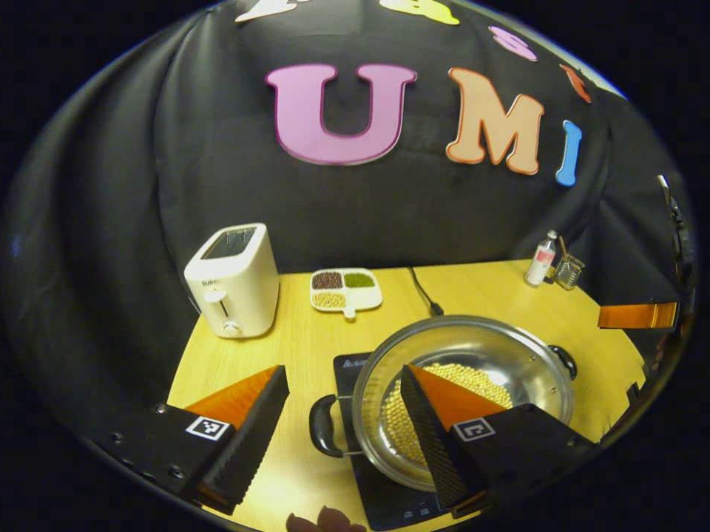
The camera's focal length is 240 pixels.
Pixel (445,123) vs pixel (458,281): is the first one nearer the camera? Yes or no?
yes

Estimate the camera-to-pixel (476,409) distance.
8.0 cm

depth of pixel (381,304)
47.2 cm

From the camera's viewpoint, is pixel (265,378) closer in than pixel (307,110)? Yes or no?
yes

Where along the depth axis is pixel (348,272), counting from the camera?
54.5 cm

